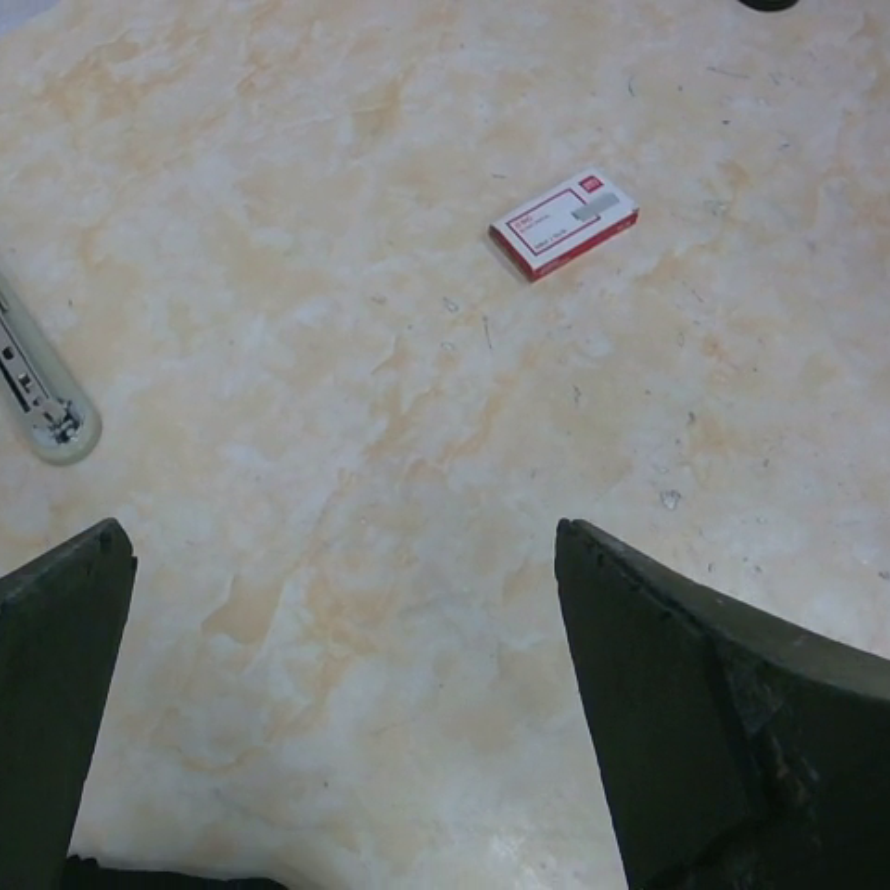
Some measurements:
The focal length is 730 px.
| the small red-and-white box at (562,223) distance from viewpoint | 383 millimeters |
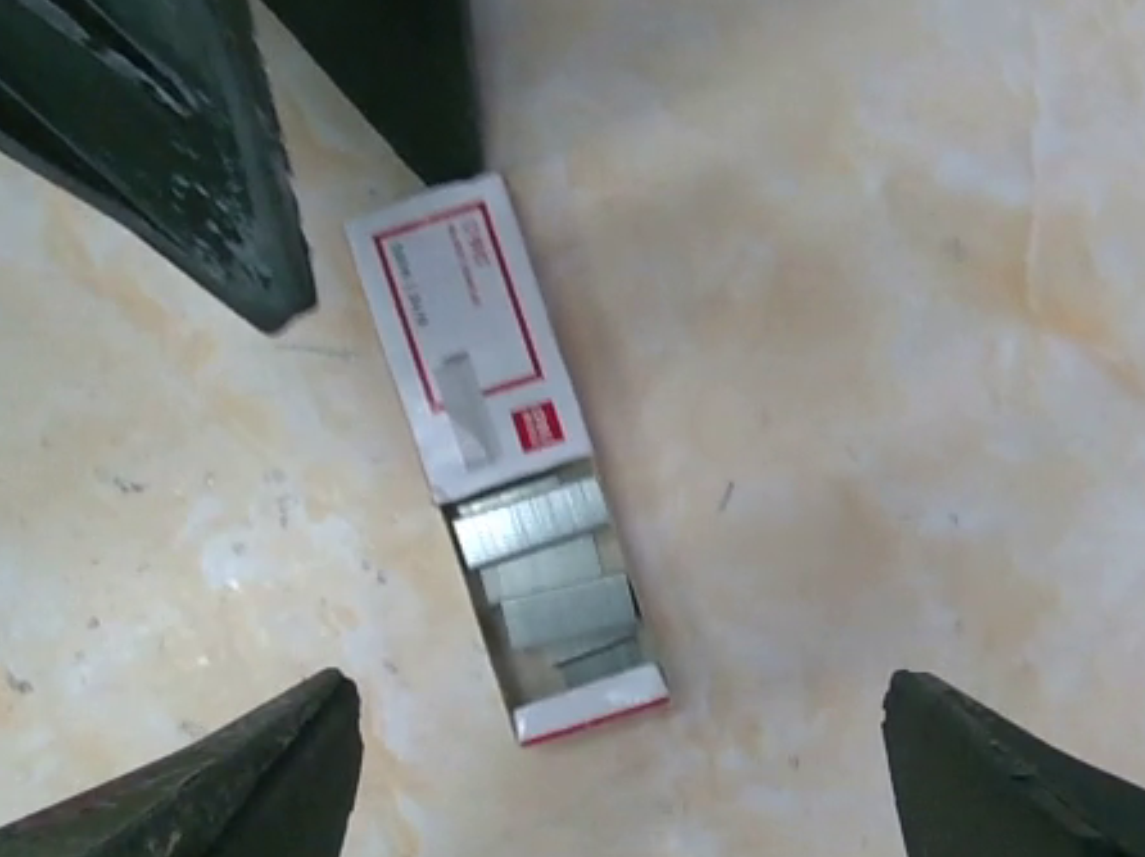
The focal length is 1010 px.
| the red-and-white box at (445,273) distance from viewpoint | 228 millimeters |
